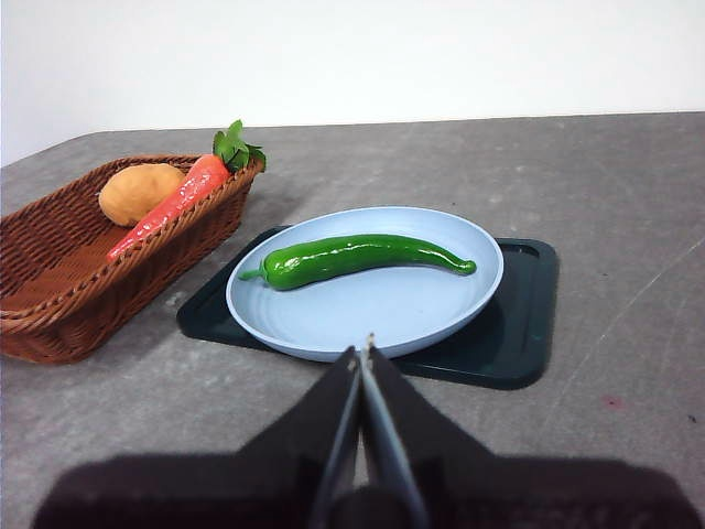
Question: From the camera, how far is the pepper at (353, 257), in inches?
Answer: 15.0 in.

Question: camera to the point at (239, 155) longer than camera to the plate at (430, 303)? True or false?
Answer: True.

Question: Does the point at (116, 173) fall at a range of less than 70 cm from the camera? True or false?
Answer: True.

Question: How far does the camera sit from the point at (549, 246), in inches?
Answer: 15.2 in.

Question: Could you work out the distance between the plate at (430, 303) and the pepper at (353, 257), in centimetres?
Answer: 7.3 cm.

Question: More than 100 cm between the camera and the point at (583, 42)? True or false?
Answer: False.

